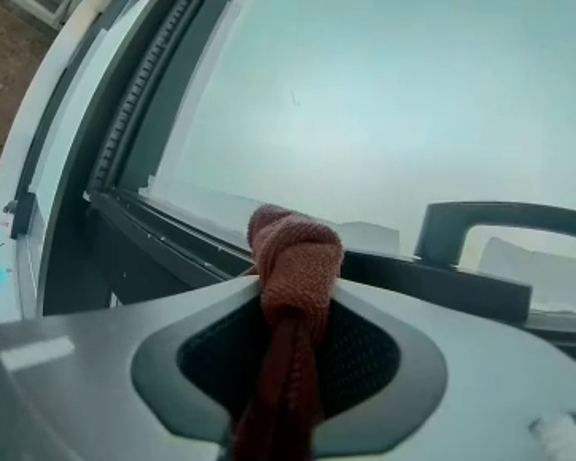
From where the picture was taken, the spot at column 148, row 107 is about 12.0 inches away.
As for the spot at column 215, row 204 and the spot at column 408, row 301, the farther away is the spot at column 215, row 204.
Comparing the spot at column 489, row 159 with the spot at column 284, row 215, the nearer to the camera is the spot at column 284, row 215.
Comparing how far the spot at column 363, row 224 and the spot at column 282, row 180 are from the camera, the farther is the spot at column 282, row 180.
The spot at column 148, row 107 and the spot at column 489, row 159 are 16.6 inches apart.
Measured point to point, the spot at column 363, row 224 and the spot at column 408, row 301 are 3.9 inches apart.
